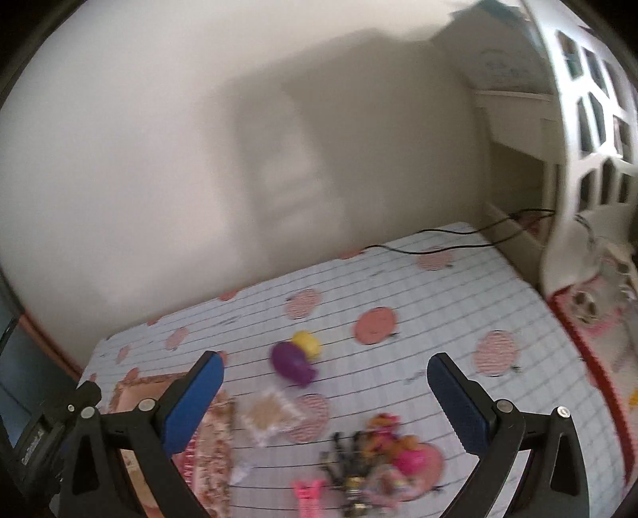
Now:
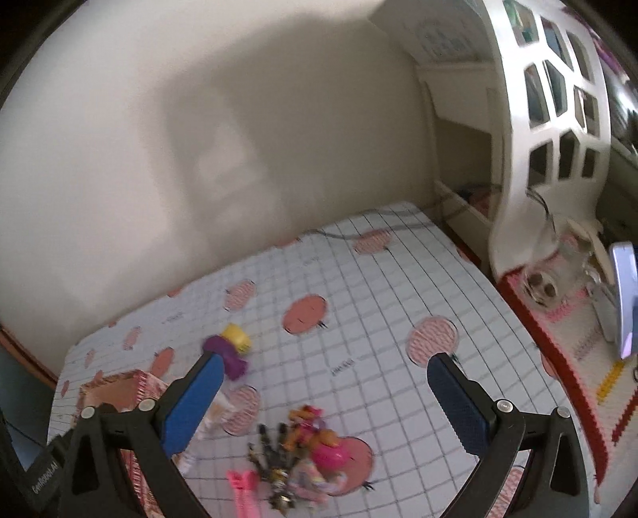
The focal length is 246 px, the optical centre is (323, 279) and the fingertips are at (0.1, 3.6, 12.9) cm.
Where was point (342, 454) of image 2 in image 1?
[422, 458]
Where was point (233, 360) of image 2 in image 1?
[304, 368]
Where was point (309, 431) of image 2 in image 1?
[387, 437]
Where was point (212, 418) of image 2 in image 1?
[277, 426]
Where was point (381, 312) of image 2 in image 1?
[448, 325]
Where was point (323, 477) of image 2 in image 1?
[407, 481]
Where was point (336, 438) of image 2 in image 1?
[416, 444]
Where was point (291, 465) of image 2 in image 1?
[366, 472]
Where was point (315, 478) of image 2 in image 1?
[398, 482]
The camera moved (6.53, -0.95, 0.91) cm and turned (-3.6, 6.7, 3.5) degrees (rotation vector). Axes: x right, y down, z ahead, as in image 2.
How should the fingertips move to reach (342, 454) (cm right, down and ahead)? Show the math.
Same point in image 1: (422, 458)
Lens distortion: too large to triangulate
Depth by eye ≈ 19.0 cm
Right of the camera ≈ 1.8 cm
Down from the camera ≈ 16.5 cm
Offset = (right, down, depth) - fingertips = (1.8, 16.5, 19.0) - (0.1, 3.6, 12.9) = (1.7, 12.9, 6.1) cm
Between the fingers? no
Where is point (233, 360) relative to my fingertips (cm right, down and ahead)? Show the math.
Same point in image 1: (304, 368)
Lens distortion: too large to triangulate
Depth by eye ≈ 28.9 cm
Right of the camera ≈ -11.4 cm
Down from the camera ≈ 10.4 cm
Offset = (right, down, depth) - fingertips = (-11.4, 10.4, 28.9) - (0.1, 3.6, 12.9) = (-11.5, 6.8, 16.0) cm
Between the fingers? no
